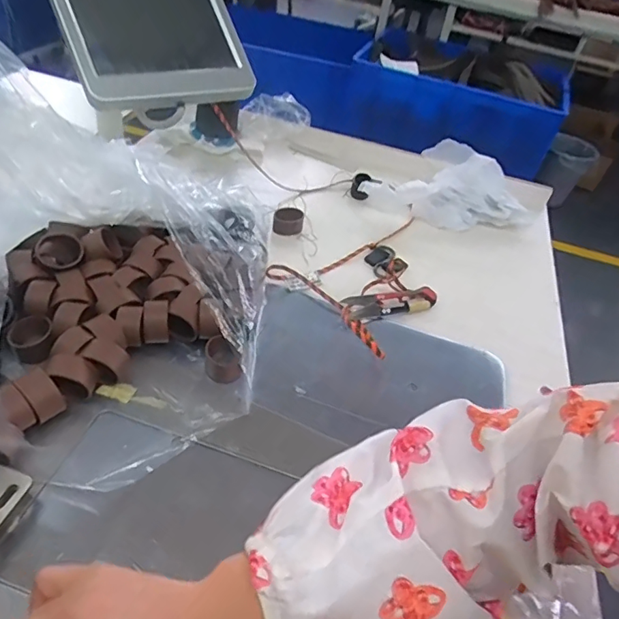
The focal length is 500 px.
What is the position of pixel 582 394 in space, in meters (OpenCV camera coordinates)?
(0.135, 0.042, 0.245)

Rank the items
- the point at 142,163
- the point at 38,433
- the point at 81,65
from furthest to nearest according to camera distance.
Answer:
1. the point at 142,163
2. the point at 81,65
3. the point at 38,433

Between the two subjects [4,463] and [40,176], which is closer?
[4,463]

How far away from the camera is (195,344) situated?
396mm

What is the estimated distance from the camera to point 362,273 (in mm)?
506

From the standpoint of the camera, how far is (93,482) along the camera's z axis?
0.295 metres

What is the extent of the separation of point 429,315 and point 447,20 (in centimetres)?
214.0

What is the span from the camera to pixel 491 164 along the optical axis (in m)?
0.592

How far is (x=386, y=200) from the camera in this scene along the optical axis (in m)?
0.589

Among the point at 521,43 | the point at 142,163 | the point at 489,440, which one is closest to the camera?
the point at 489,440

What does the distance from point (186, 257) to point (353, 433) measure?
0.192 metres

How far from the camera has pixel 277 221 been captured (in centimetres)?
53.5

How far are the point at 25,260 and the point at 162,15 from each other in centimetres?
24.5

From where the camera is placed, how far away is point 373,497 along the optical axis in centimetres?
24.0

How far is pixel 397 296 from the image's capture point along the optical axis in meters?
0.473

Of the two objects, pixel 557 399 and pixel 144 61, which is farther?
pixel 144 61

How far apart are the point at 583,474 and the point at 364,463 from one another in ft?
0.351

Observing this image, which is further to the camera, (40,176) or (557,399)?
(40,176)

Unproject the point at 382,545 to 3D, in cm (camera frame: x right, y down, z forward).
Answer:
(3.3, 10.7, 22.5)

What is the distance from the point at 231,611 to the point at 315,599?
4.1 centimetres

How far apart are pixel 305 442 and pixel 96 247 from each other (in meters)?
0.234

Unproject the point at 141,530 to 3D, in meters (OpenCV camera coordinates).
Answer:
(-0.101, 0.134, 0.299)

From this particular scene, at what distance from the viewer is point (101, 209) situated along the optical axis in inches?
15.91
